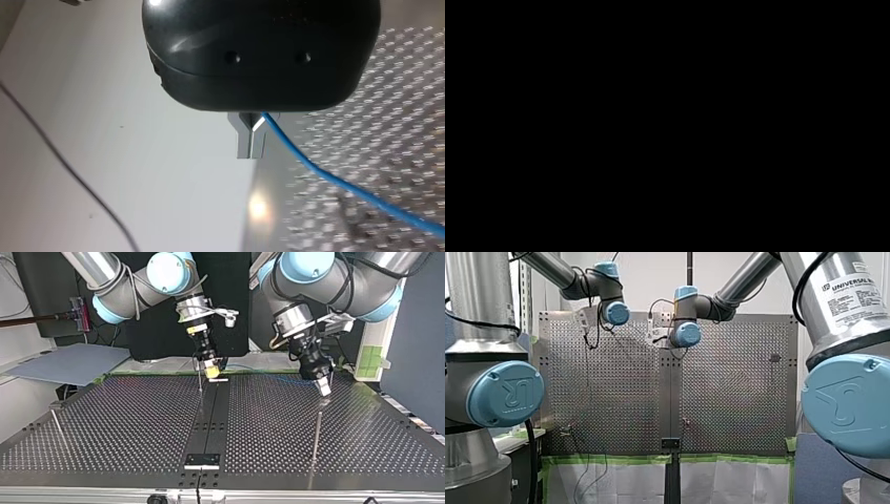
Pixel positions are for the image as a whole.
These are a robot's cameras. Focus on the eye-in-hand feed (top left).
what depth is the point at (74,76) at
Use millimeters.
594 millimeters

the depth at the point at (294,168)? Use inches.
14.7 inches

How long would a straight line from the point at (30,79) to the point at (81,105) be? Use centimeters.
17.5 centimeters

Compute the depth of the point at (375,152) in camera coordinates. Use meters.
0.347 meters

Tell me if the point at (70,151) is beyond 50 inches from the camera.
no

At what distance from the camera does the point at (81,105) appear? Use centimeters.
55.6 centimeters

